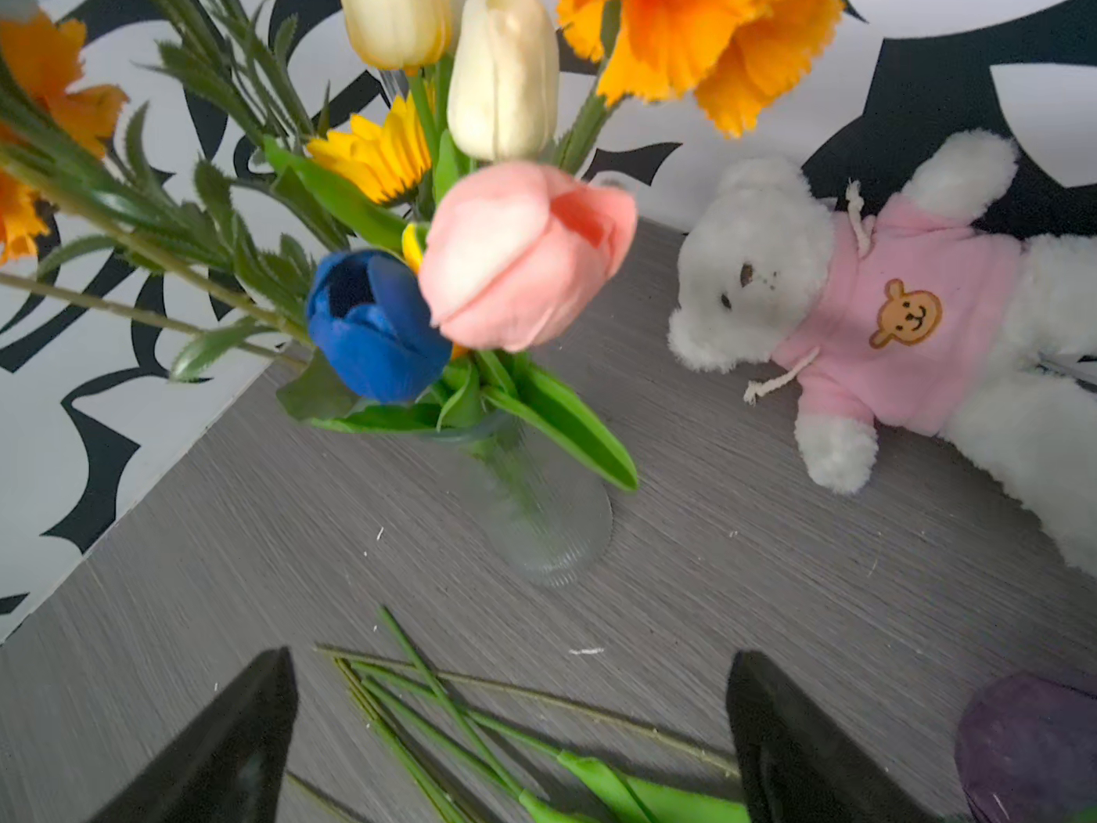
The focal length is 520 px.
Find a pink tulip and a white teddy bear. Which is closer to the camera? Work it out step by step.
Pink tulip: pixel (525, 259), depth ≈ 9.2 cm
White teddy bear: pixel (910, 324), depth ≈ 31.3 cm
Compare the depths: 9.2 < 31.3
Closer to the camera: pink tulip
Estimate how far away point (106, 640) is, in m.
0.449
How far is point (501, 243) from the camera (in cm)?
9.3
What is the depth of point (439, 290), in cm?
10.1
